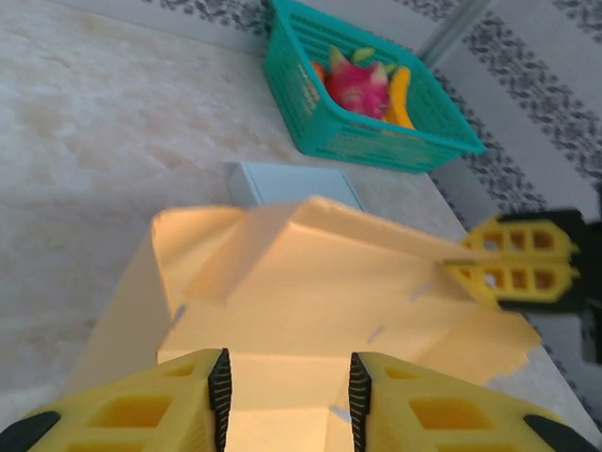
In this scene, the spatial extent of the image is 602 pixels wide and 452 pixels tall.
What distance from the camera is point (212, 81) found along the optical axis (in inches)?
22.71

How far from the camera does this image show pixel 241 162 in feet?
1.456

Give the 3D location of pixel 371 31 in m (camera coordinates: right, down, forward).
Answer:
(0.127, -0.347, 0.746)

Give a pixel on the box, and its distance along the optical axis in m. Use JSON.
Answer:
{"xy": [316, 291], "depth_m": 0.232}

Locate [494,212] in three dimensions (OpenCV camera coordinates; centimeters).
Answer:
(35.0, -2.5, 76.7)

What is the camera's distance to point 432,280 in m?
0.259

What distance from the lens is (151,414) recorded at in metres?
0.072

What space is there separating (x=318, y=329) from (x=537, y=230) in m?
0.135

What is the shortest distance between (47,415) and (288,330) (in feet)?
0.642

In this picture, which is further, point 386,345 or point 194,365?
point 386,345

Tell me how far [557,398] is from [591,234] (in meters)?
0.484

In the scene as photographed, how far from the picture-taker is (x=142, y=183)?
1.341 feet

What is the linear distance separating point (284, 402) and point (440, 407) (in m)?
0.239

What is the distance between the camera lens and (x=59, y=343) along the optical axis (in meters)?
0.288

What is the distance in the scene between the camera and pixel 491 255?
8.94 inches

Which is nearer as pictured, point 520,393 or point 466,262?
point 466,262

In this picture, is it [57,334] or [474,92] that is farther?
[474,92]

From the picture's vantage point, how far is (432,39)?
81.9 centimetres
